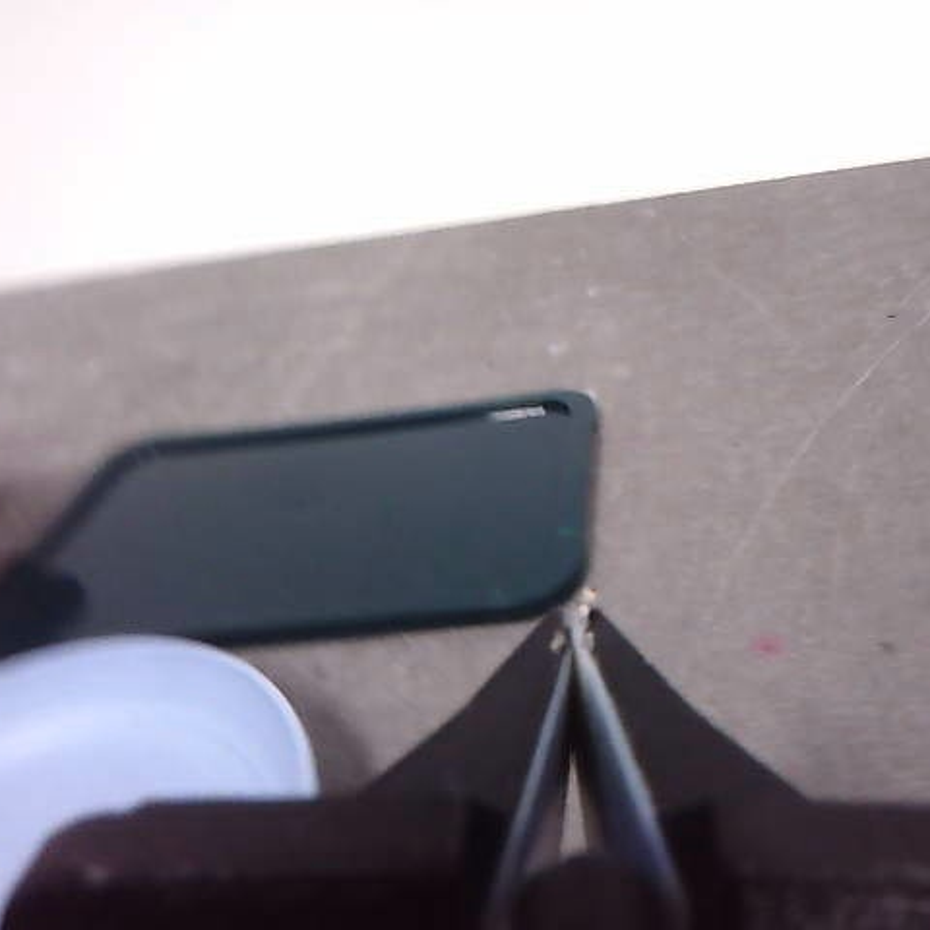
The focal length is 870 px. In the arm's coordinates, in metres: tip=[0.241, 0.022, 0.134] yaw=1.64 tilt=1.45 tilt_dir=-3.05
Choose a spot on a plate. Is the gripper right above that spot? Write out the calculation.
Plate: pixel (61, 735)
Going straight down, the gripper lands: below the picture
Error right in the picture ≈ -0.202 m
Error up in the picture ≈ 0.133 m
Picture right, in the arm's axes = (cos(yaw), sin(yaw)) = (cos(1.64), sin(1.64)) = (-0.069, 0.998)
Picture up, in the arm's axes = (-sin(yaw), cos(yaw)) = (-0.998, -0.069)
Move = error right · picture right + error up · picture up = -0.202 · (-0.069, 0.998) + 0.133 · (-0.998, -0.069) = (-0.119, -0.211) m
Target = tip + move = (0.241, 0.022) + (-0.119, -0.211) = (0.122, -0.189) m
Distance to move = √((-0.119)² + (-0.211)²) = 0.242 m
Lined up (within 0.02 m)? 0.242 ≥ 0.02, so no
